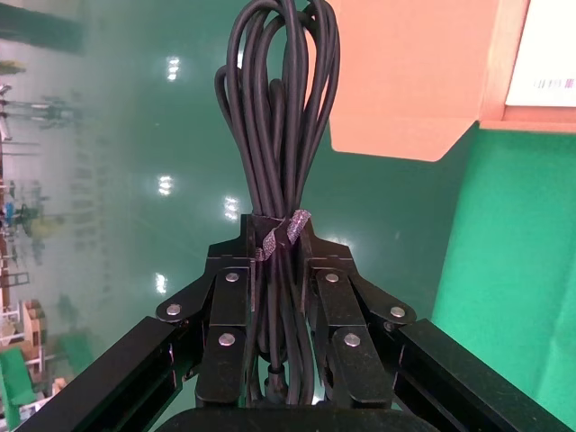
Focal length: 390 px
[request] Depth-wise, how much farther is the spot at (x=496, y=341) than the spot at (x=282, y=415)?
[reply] The spot at (x=496, y=341) sits deeper in the scene than the spot at (x=282, y=415), by 0.370 m.
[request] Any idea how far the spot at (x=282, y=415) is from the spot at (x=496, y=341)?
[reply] distance from the spot at (x=282, y=415) to the spot at (x=496, y=341) is roughly 0.444 m
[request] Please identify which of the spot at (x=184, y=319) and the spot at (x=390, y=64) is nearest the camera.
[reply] Of the spot at (x=184, y=319) and the spot at (x=390, y=64), the shallower in depth is the spot at (x=184, y=319).
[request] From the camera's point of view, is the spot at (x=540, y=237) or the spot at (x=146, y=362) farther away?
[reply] Out of the spot at (x=146, y=362) and the spot at (x=540, y=237), the one further from the camera is the spot at (x=540, y=237).
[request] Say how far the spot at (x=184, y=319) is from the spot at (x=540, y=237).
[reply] Going straight from the spot at (x=184, y=319) to the spot at (x=540, y=237) covers 0.406 m.
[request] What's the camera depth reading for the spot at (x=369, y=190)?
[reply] In this image, the depth of the spot at (x=369, y=190) is roughly 0.528 m.
